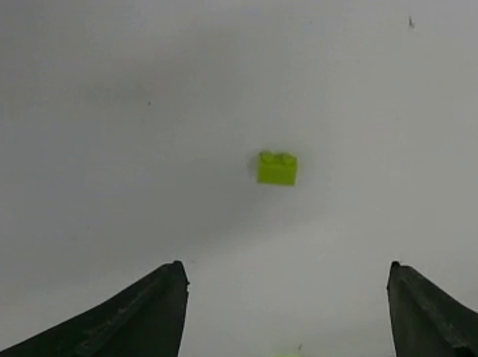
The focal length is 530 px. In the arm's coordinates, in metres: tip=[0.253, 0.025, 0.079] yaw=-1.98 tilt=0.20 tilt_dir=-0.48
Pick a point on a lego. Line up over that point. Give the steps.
Lego: pixel (279, 167)
Spot straight below the gripper: (288, 135)
Error right in the picture: about -0.004 m
Error up in the picture: about -0.011 m
Picture right, in the arm's axes = (cos(yaw), sin(yaw)) = (cos(-1.98), sin(-1.98)) = (-0.398, -0.917)
Picture up, in the arm's axes = (-sin(yaw), cos(yaw)) = (0.917, -0.398)
Move = error right * picture right + error up * picture up = -0.004 * (-0.398, -0.917) + (-0.011) * (0.917, -0.398) = (-0.008, 0.008) m
Goal = tip + move = (0.253, 0.025) + (-0.008, 0.008) = (0.245, 0.033) m
Distance to move = sqrt((-0.008)^2 + 0.008^2) = 0.011 m
Lined up to begin with (within 0.02 m)? 0.011 < 0.02, so yes
